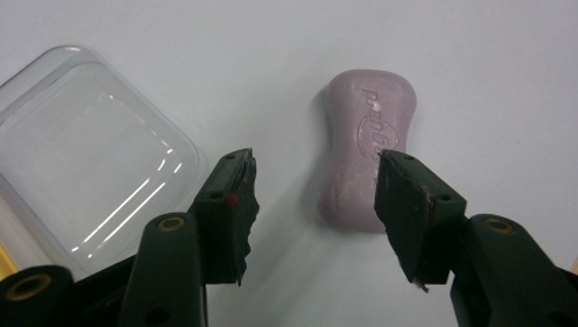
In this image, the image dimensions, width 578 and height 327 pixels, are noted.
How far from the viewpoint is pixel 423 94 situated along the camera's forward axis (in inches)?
7.62

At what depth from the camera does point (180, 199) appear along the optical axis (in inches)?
6.97

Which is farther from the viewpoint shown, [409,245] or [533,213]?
[533,213]

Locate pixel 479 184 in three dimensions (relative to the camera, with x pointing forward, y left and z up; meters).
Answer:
(0.177, -0.114, -0.013)

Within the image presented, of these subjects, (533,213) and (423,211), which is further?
(533,213)

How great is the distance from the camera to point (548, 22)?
0.678ft

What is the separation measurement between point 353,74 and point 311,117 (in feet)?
0.13

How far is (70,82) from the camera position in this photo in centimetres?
20.0

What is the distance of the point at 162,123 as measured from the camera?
0.626 feet

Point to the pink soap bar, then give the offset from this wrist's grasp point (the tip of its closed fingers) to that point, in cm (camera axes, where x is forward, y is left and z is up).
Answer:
(364,146), offset (3.8, -2.9, 1.6)

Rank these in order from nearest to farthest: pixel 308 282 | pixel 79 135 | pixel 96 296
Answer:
pixel 96 296 → pixel 308 282 → pixel 79 135

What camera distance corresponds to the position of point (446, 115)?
189 millimetres

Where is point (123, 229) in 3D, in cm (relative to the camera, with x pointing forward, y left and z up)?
(17.3, 9.7, -3.9)

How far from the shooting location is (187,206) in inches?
6.92

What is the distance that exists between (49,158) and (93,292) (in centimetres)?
16.7

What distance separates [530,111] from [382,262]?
0.14m

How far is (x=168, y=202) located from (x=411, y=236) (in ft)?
0.47

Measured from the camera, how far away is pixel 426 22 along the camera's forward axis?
0.21 m
